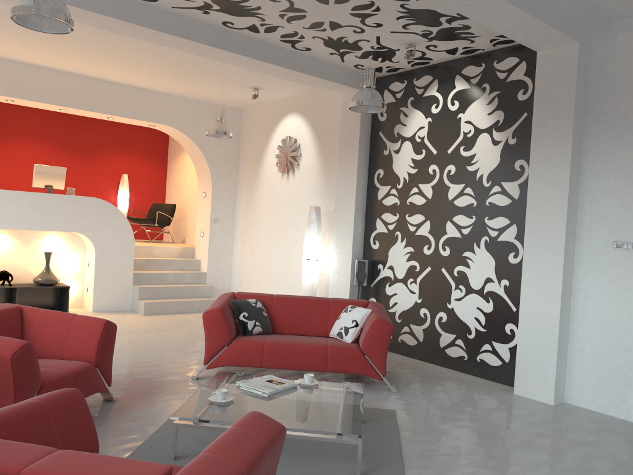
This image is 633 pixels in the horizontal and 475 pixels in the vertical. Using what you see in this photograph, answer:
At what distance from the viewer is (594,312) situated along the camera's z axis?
4.95 metres

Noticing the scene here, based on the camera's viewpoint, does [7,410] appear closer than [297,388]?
Yes

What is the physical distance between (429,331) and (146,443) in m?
3.71

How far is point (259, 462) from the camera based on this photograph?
6.37ft

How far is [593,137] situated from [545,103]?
0.53 meters

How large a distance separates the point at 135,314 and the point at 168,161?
4.71 metres

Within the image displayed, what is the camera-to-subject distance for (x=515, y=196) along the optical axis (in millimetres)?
5602

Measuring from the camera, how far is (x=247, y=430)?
2.11 meters

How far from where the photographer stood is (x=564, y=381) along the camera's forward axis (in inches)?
201

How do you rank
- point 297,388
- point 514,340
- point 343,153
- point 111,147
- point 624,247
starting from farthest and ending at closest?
point 111,147
point 343,153
point 514,340
point 624,247
point 297,388

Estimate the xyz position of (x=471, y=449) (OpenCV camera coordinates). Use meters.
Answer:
(1.09, 1.49, 3.85)

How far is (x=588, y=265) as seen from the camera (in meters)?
5.01

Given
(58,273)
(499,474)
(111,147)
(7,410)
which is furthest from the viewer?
(111,147)

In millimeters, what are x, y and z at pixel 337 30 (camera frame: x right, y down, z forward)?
(217, -2105, 5581)

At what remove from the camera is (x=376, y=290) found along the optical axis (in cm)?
706

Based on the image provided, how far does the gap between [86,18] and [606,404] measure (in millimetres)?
5894

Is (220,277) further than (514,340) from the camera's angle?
Yes

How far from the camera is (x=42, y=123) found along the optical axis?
10473mm

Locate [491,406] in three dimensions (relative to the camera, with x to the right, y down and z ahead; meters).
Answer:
(1.55, 1.50, 4.88)

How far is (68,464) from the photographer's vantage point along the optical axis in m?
1.62

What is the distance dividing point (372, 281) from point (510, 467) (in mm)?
3697

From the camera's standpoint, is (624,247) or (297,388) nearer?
(297,388)

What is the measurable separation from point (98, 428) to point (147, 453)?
1.94ft
